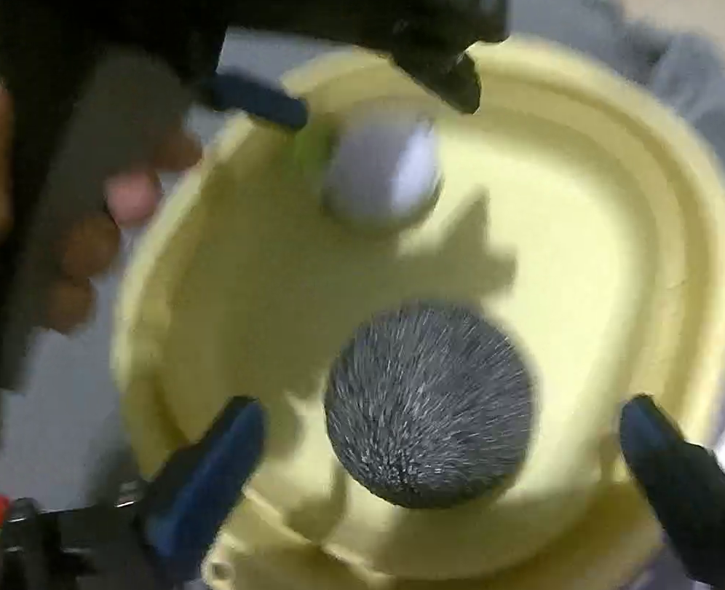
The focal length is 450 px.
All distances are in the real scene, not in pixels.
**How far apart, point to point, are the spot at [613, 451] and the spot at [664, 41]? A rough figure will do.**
257 mm.

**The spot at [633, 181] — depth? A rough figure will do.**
170 mm.

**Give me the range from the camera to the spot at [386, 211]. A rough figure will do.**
204 mm.

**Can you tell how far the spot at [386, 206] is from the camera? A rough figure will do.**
203 mm.

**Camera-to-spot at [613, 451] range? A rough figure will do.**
140 mm.

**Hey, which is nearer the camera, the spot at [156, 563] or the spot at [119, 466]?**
The spot at [156, 563].

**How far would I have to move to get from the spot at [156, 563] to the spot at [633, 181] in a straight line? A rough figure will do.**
213 mm.

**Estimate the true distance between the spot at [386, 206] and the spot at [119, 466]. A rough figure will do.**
252 mm.

